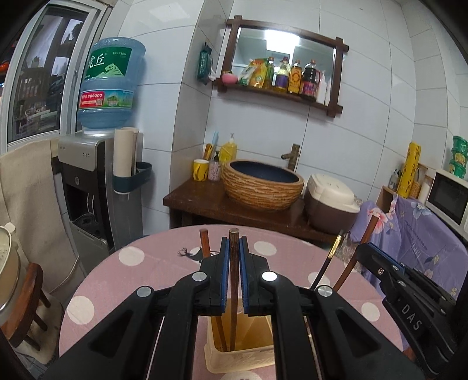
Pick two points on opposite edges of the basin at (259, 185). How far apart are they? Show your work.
Actual size: about 34.3 cm
Opposite edges: (221, 176), (299, 195)
Size in the image = sqrt((299 - 221)^2 + (195 - 176)^2) = 80 px
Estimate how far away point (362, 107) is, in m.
0.812
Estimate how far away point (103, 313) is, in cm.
21.5
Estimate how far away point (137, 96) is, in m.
0.636
